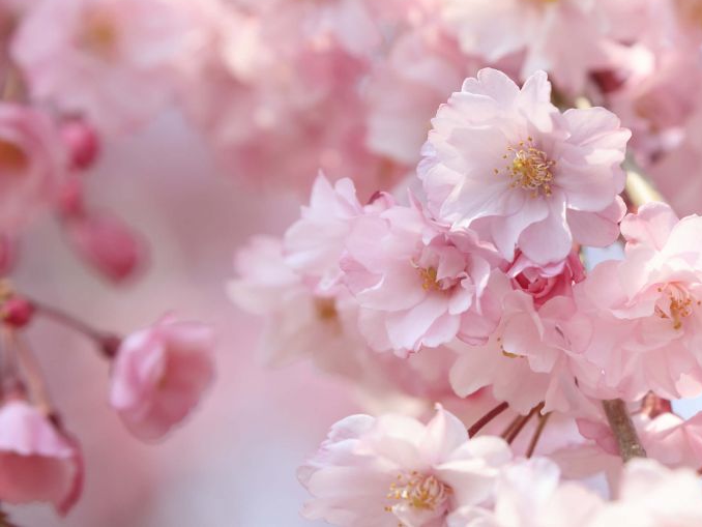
What distance is the flower center at pixel 417,492 from the camera at?

About 0.268m

What distance is the pink blossom at pixel 524,168 from the camera at?

About 0.273m

What distance is the spot at pixel 512,189 from the camera at?

About 0.270m

What distance is the spot at pixel 487,154 from the camera at?

About 0.272m

What distance is the spot at pixel 402,247 from the camera at?

About 0.274m

What distance is the spot at pixel 182,361 from the camera at?

About 0.377m

